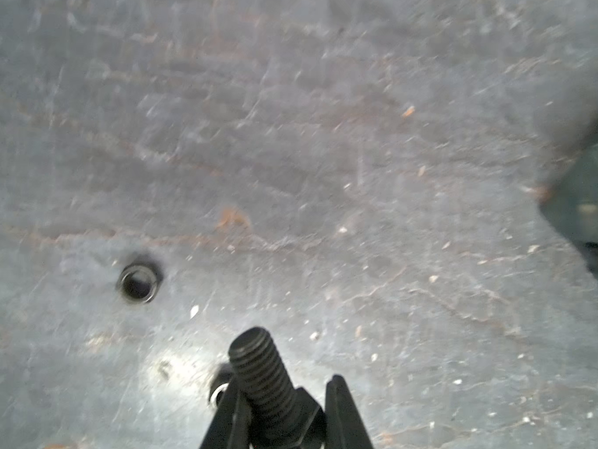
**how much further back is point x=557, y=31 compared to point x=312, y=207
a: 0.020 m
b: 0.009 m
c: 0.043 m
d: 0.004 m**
c: 0.043 m

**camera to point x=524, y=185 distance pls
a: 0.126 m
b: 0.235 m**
b: 0.235 m

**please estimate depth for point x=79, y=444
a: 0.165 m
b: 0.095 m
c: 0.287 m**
a: 0.165 m

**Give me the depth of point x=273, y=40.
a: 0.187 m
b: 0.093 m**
a: 0.187 m

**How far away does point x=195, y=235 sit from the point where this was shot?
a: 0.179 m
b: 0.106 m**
a: 0.179 m

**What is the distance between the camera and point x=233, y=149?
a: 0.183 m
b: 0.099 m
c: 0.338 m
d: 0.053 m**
a: 0.183 m

